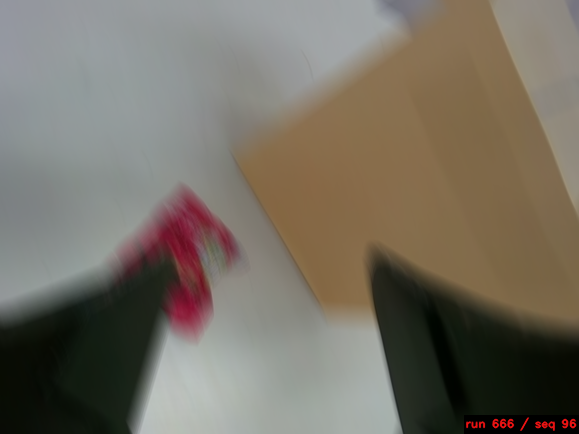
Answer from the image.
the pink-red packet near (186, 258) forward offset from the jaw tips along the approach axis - 10.0 cm
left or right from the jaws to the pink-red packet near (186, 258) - Left
